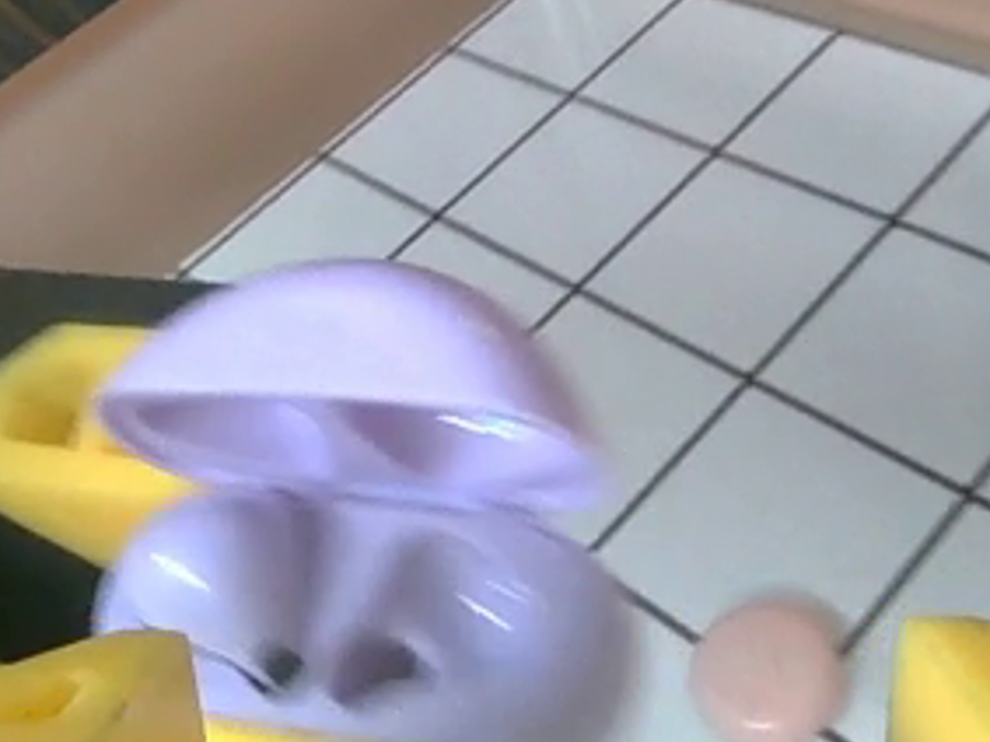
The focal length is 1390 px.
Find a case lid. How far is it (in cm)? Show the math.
Pixel: (379, 383)
Edges: (132, 357), (574, 399)
Size in the image = √((574 - 132)² + (399 - 357)²) = 444 px
Physical size ≈ 4.0 cm
Distance = focal length × physical size / size in the image = 1390 × 4.0 / 444 = 12.5 cm
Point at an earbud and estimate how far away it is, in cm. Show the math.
Pixel: (222, 568)
Edges: (138, 538), (309, 609)
Size in the image = √((309 - 138)² + (609 - 538)²) = 185 px
Physical size ≈ 1.6 cm
Distance = focal length × physical size / size in the image = 1390 × 1.6 / 185 = 12.0 cm
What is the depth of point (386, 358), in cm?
11.4
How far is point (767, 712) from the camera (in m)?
0.43
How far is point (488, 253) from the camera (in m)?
0.66
